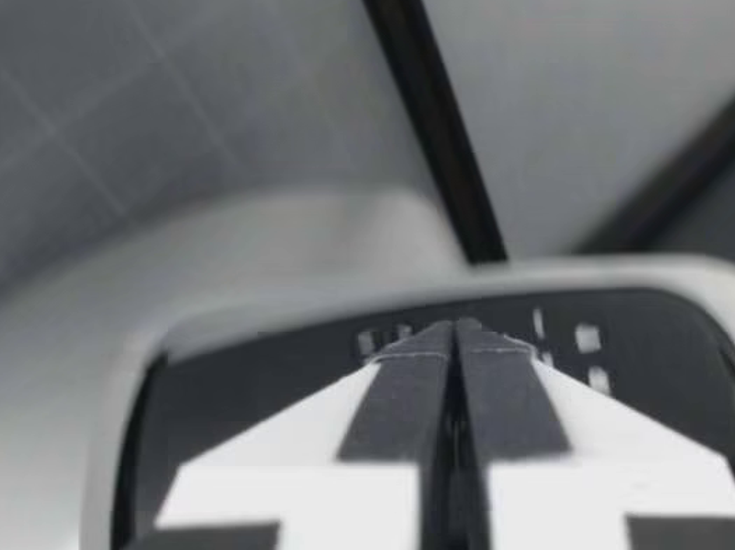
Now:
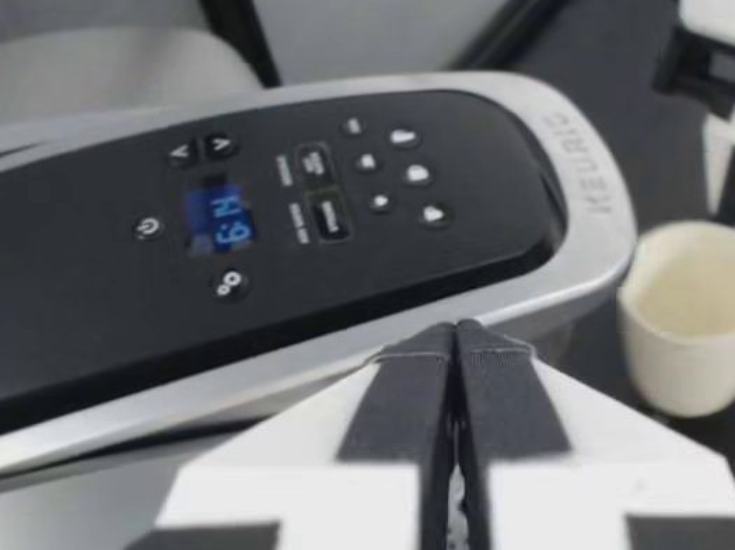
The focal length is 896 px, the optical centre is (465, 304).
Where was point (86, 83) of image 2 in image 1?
[293, 251]
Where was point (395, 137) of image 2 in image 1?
[578, 333]
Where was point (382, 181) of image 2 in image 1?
hidden
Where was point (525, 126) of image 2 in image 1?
[722, 330]
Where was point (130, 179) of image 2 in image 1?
[321, 368]
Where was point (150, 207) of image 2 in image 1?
hidden
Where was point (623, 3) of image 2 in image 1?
out of view
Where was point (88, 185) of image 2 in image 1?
[283, 370]
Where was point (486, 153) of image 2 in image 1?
[676, 359]
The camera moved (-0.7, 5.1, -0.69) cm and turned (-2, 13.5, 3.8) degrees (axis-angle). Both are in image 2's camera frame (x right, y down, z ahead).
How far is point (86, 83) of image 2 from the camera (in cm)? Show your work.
Same point in image 1: (293, 251)
Lens distortion: small
Corrected for the turn = (293, 251) rotated by (2, -13.5, -3.8) degrees = (54, 234)
Shift in y = 234 - 83 = 151 px
Pixels from centre = 234 - 304 = -70 px
Depth = (focal length * move down - pixels from centre * move ahead) / shift = (896 * 5.1 - (-70) * (-0.69)) / 151 = (4569.6 - 48.3) / 151 = 4521.3 / 151 = 29.9 cm
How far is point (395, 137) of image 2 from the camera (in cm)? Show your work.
Same point in image 1: (578, 333)
Lens distortion: small
Corrected for the turn = (578, 333) rotated by (2, -13.5, -3.8) degrees = (367, 301)
Shift in y = 301 - 137 = 164 px
Pixels from centre = 301 - 304 = -3 px
Depth = (focal length * move down - pixels from centre * move ahead) / shift = (896 * 5.1 - (-3) * (-0.69)) / 164 = (4569.6 - 2.07) / 164 = 4567.53 / 164 = 27.9 cm
